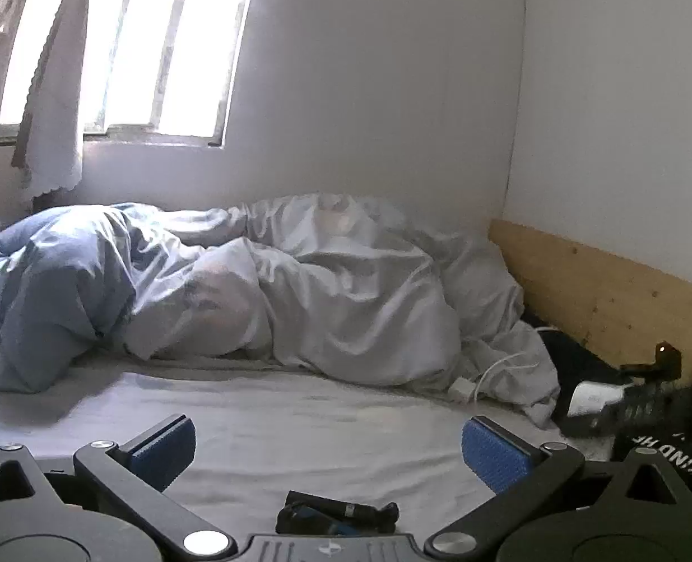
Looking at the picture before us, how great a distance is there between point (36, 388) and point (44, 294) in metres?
0.174

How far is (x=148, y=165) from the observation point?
1.153m

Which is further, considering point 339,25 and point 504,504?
point 339,25

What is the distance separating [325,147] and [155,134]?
1.824 ft

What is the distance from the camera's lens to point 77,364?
711mm

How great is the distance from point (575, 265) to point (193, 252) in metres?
1.099

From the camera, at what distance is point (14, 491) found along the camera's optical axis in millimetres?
65

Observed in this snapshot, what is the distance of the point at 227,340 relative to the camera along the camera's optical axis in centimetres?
83.6

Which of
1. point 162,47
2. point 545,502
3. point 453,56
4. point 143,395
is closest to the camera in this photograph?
point 545,502

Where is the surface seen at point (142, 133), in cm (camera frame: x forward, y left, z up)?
(118.2, 64.6, 49.2)

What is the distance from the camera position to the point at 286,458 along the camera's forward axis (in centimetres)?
59.7

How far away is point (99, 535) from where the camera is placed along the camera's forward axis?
5.2 centimetres

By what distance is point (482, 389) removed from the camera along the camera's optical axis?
90.6 cm

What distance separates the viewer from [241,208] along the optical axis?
4.040 feet

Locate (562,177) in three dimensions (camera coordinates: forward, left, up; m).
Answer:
(1.281, -0.742, 0.371)

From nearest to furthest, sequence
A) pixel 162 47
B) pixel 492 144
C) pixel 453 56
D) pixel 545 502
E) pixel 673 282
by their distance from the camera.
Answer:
pixel 545 502 < pixel 673 282 < pixel 162 47 < pixel 453 56 < pixel 492 144

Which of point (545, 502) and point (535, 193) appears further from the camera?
point (535, 193)

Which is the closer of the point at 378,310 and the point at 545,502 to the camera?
the point at 545,502

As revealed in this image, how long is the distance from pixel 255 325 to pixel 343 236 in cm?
35.9

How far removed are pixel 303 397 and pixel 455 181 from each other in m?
1.048

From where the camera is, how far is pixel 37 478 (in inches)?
2.51

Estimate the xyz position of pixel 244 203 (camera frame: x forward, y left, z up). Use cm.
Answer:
(127.7, 31.7, 24.6)

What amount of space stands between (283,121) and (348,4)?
497 millimetres
